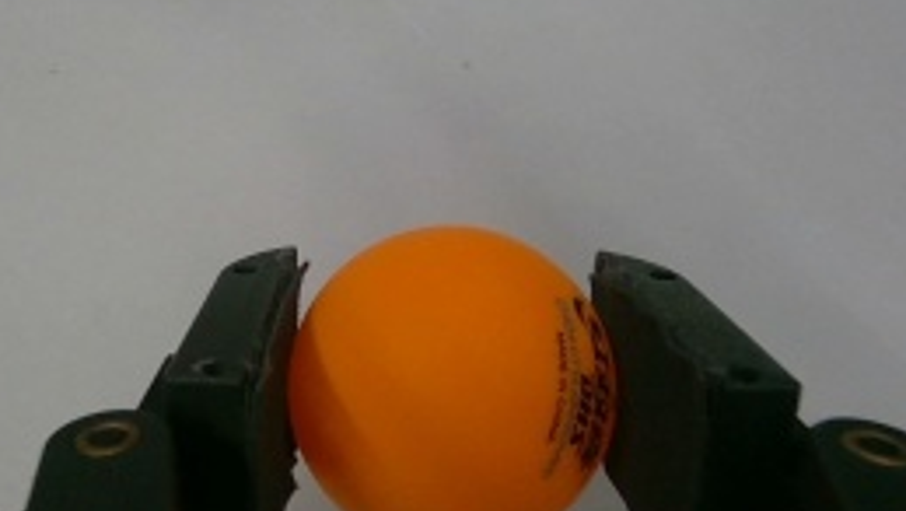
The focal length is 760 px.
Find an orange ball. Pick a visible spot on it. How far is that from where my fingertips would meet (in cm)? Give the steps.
Where the fingertips would meet: pixel (429, 296), depth ~ 11.2 cm
Orange ball: pixel (449, 369), depth ~ 6.9 cm
Ahead = object depth - fingertip depth = 6.9 - 11.2 = -4.3 cm
Right of the fingertips ~ -0.2 cm
Down from the fingertips ~ 0.4 cm
Distance = sqrt(ahead**2 + right**2 + down**2) = sqrt((-4.3)**2 + (-0.2)**2 + 0.4**2) = 4.3 cm
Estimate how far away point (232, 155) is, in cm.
18.1
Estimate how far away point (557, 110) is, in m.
0.184
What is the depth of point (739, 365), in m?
0.067
